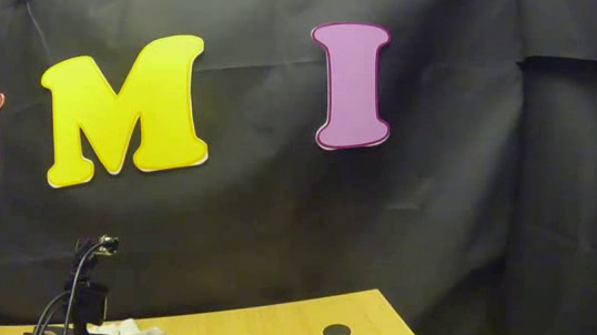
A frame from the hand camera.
* **depth reading for the surface at (x=553, y=42):** 62.8 cm
* **depth reading for the surface at (x=583, y=313):** 48.3 cm
* **depth reading for the surface at (x=325, y=302):** 72.0 cm
* **depth reading for the surface at (x=463, y=52):** 76.0 cm
* **depth reading for the surface at (x=452, y=282):** 75.9 cm
* **depth reading for the surface at (x=424, y=170):** 77.3 cm
* **the surface at (x=238, y=34) depth from viewpoint:** 69.4 cm
* **3D distance between the surface at (x=583, y=313) and the surface at (x=553, y=42):** 68.8 cm
